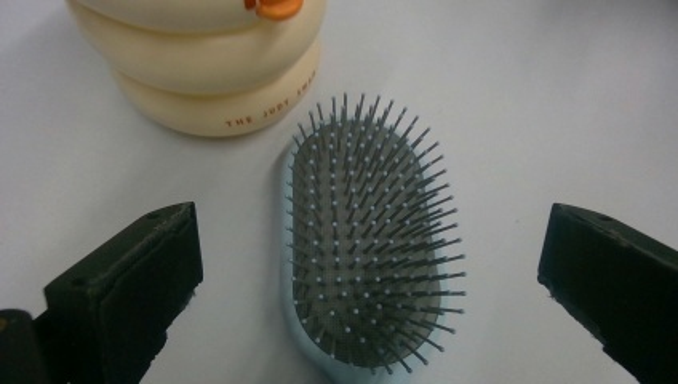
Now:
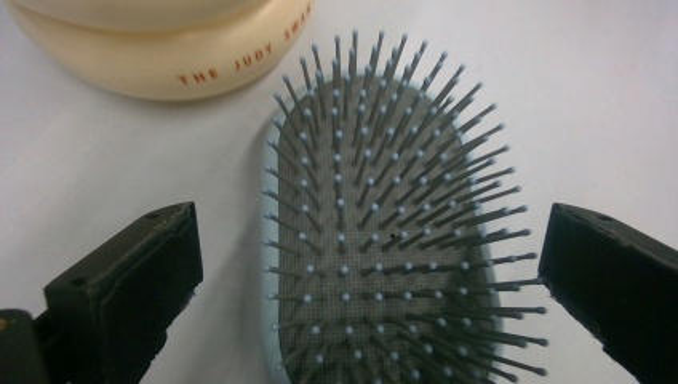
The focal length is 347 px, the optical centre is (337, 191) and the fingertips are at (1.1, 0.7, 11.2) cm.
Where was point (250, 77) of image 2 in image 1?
[272, 121]
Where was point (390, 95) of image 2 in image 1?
[367, 136]
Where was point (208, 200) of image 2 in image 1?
[240, 207]
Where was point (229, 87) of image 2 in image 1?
[257, 128]
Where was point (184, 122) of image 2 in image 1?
[223, 151]
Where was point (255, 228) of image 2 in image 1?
[275, 225]
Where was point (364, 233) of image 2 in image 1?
[351, 241]
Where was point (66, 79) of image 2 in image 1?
[139, 119]
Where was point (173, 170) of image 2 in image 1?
[216, 184]
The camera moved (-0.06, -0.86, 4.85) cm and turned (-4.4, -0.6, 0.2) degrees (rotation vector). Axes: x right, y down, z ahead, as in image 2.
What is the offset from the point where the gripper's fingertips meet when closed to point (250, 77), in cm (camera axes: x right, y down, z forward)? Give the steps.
Match in image 1: (272, 121)
Lens distortion: small
Corrected for the turn = (272, 121) rotated by (4.4, 0.6, -0.2) degrees = (274, 93)
Shift in x = 274 - 250 = 24 px
Pixels from centre = 274 - 337 = -63 px
Depth = (focal length * move right - pixels from centre * move ahead) / shift = (347 * (-0.06) - (-63) * 4.85) / 24 = (-20.82 - (-305.55)) / 24 = 284.73 / 24 = 11.9 cm
Right of the camera = (x - centre x) * depth / focal length = (250 - 337) * 11.9 / 347 = -3.0 cm
Down from the camera = (y - centre y) * depth / focal length = (77 - 191) * 11.9 / 347 = -3.9 cm
Offset = (right, down, depth) - fingertips = (-3.0, -3.9, 11.9) - (1.1, 0.7, 11.2) = (-4.1, -4.6, 0.7) cm
Is that point where the fingertips would close? no
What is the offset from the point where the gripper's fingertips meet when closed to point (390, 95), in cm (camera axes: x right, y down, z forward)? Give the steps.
Match in image 1: (367, 136)
Lens distortion: small
Corrected for the turn = (367, 136) rotated by (4.4, 0.6, -0.2) degrees = (371, 108)
Shift in x = 371 - 390 = -19 px
Pixels from centre = 371 - 337 = 34 px
Depth = (focal length * move right - pixels from centre * move ahead) / shift = (347 * (-0.06) - 34 * 4.85) / (-19) = (-20.82 - 164.9) / (-19) = -185.72 / (-19) = 9.8 cm
Right of the camera = (x - centre x) * depth / focal length = (390 - 337) * 9.8 / 347 = 1.5 cm
Down from the camera = (y - centre y) * depth / focal length = (95 - 191) * 9.8 / 347 = -2.7 cm
Offset = (right, down, depth) - fingertips = (1.5, -2.7, 9.8) - (1.1, 0.7, 11.2) = (0.4, -3.4, -1.4) cm
Is that point where the fingertips would close? no
